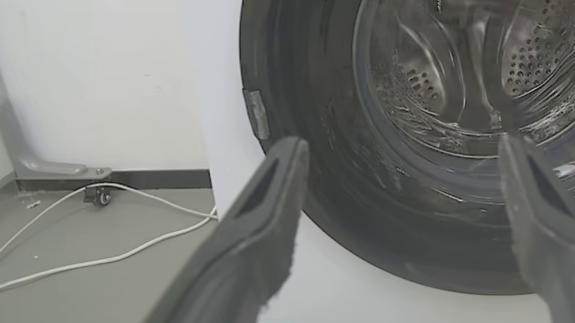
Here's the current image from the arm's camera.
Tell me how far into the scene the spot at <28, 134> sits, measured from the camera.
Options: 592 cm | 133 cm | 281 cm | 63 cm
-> 133 cm
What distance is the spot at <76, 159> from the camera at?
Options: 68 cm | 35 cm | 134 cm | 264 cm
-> 134 cm
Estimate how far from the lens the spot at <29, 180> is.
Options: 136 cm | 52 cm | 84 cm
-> 136 cm
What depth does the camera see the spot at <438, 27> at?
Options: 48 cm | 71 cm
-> 48 cm
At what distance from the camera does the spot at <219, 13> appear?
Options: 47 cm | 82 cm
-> 47 cm
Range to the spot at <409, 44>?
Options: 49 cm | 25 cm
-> 49 cm
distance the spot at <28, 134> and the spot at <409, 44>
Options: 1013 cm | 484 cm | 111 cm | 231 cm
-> 111 cm
